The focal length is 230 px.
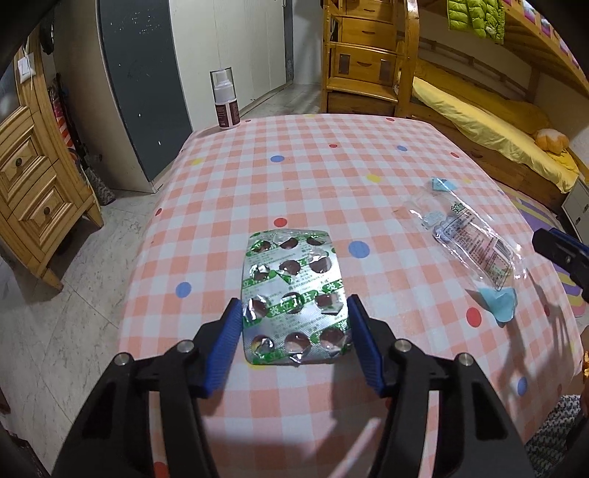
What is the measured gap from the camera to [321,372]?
104mm

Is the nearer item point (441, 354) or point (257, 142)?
point (441, 354)

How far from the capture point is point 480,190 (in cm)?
20.2

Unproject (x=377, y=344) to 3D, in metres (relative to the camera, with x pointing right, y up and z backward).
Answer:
(0.032, -0.036, -0.077)

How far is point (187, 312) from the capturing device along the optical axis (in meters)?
0.13

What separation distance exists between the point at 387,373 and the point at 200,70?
1381 millimetres

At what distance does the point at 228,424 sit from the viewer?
0.283 feet

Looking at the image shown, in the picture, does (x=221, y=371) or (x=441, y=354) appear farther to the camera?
(x=441, y=354)

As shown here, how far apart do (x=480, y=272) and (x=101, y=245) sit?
115.0 centimetres

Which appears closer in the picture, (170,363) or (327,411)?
(170,363)

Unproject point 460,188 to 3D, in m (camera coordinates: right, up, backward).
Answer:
(0.191, 0.069, -0.201)

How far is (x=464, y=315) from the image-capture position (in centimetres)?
11.6

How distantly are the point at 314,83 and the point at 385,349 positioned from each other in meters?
2.81

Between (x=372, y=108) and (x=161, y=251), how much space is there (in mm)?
1381

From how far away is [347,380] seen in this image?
0.10 m

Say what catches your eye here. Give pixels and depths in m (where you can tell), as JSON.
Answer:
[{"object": "spent blister pack", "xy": [293, 294], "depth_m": 0.122}, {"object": "clear wrapper", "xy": [468, 235]}, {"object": "spray bottle", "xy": [225, 99], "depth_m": 0.261}, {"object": "checked pink tabletop", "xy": [313, 177], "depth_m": 0.205}]

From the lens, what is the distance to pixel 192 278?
0.464 ft

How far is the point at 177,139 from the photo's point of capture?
92.2 centimetres
